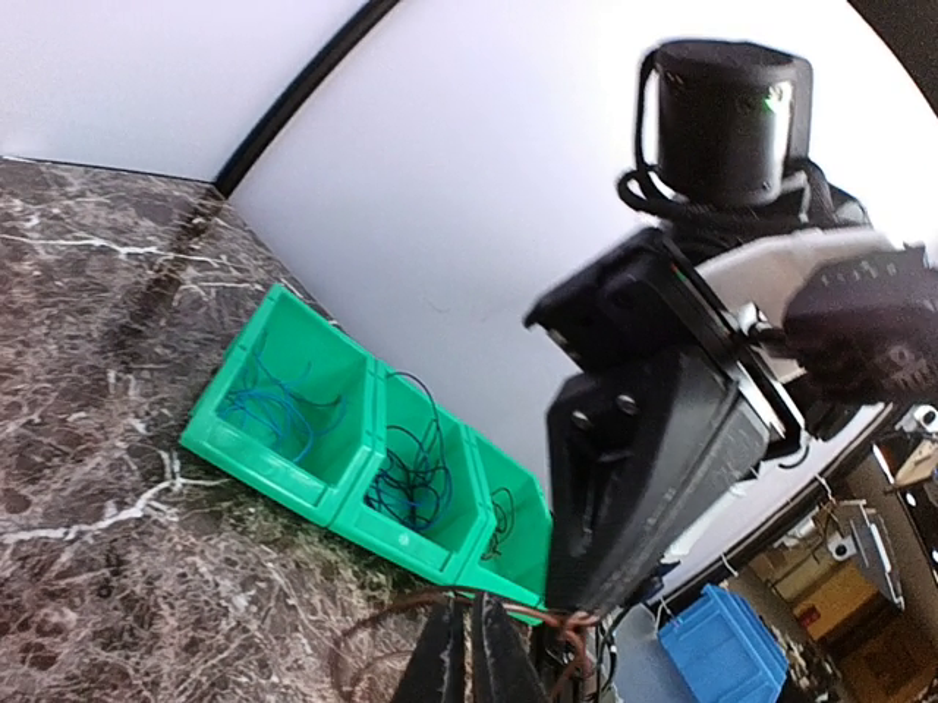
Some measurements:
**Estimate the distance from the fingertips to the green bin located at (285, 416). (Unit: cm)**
About 37.2 cm straight-line.

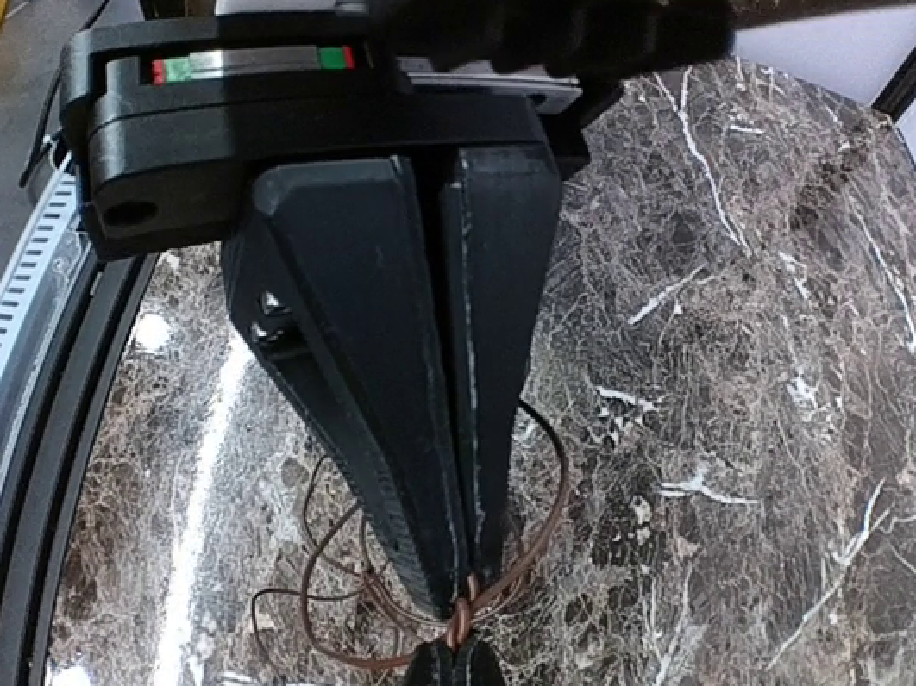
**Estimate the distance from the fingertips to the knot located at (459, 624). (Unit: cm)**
About 0.9 cm straight-line.

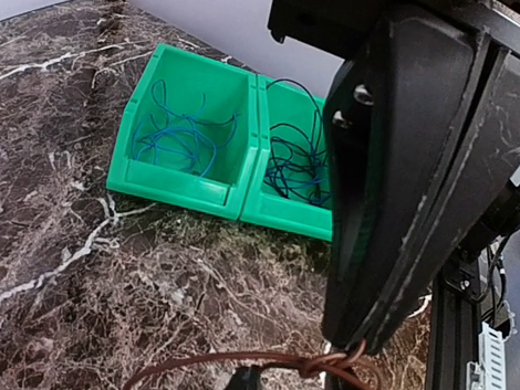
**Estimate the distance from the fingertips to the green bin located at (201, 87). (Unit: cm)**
About 37.8 cm straight-line.

